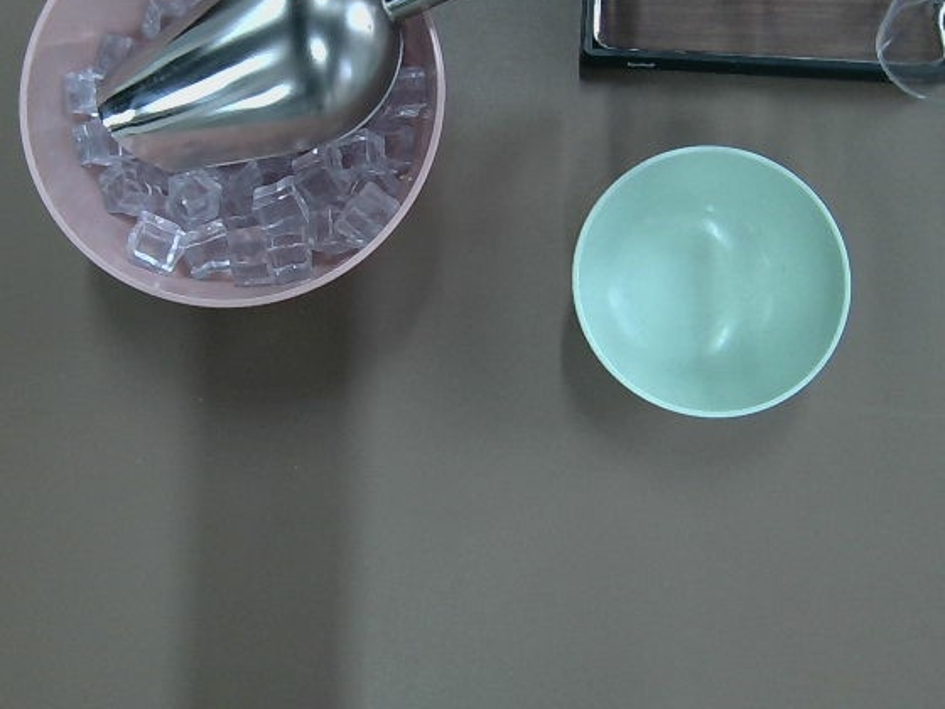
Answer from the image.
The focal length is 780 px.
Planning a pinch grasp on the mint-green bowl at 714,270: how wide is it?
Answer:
Approx. 136 millimetres
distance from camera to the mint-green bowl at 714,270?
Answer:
Approx. 434 millimetres
